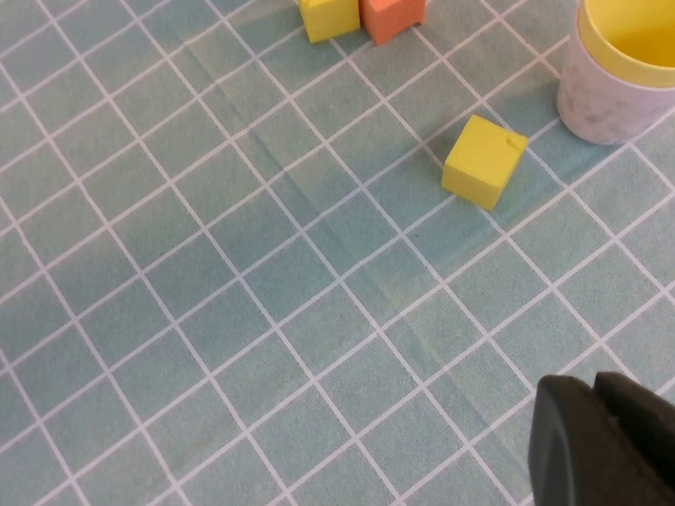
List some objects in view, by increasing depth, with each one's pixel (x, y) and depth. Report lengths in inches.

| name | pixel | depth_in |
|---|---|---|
| pink and yellow cup | [618, 72] | 12.2 |
| yellow cube | [485, 155] | 14.1 |

